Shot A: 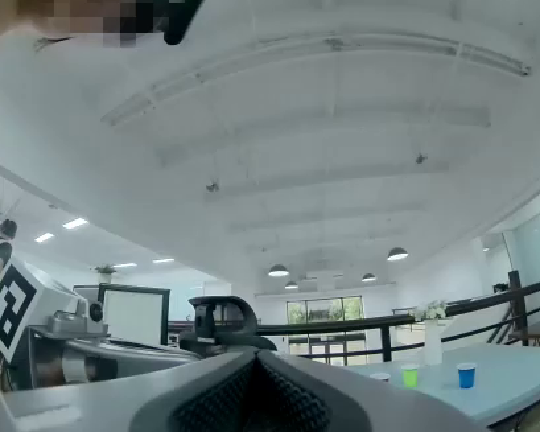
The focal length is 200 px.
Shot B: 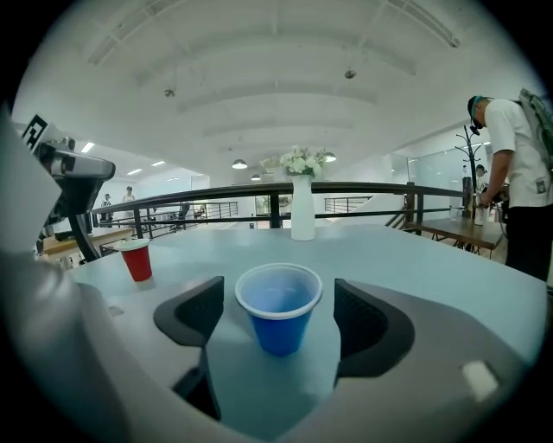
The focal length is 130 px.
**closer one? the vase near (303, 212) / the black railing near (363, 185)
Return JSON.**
{"estimate": "vase"}

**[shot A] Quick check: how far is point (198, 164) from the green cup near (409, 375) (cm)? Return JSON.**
{"estimate_cm": 380}

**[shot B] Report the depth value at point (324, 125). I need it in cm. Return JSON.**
{"estimate_cm": 388}

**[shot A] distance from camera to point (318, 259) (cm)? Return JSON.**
{"estimate_cm": 719}

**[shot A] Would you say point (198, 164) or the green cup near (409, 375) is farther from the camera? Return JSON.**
{"estimate": "point (198, 164)"}

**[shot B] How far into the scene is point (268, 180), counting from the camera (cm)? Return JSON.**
{"estimate_cm": 689}

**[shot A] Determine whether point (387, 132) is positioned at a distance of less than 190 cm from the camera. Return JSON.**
{"estimate": false}

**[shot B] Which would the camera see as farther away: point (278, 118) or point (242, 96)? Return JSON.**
{"estimate": "point (278, 118)"}

